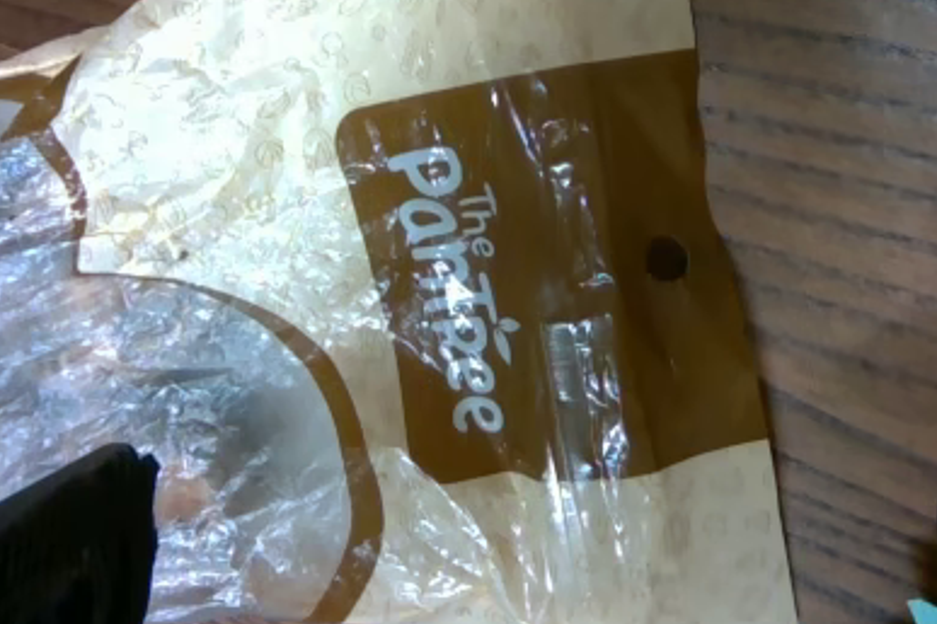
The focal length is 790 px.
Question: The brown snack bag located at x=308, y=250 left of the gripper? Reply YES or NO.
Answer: YES

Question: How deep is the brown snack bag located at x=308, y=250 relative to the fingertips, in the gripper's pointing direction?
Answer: It's 5.1 cm.

